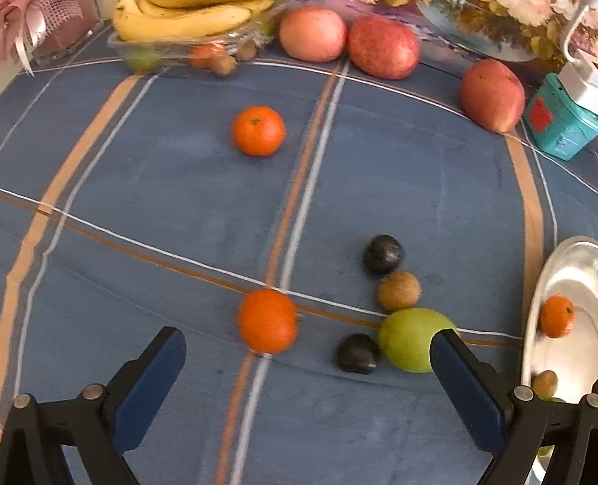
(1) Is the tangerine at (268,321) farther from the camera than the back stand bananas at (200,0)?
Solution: nope
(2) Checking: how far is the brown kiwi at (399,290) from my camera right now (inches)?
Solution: ~6.5 in
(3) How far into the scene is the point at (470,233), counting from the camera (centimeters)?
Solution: ~19.9 cm
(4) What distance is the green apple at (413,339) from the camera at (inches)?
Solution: ~5.6 in
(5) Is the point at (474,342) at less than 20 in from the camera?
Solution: yep
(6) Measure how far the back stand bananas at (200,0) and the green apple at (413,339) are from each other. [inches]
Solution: ~13.8 in
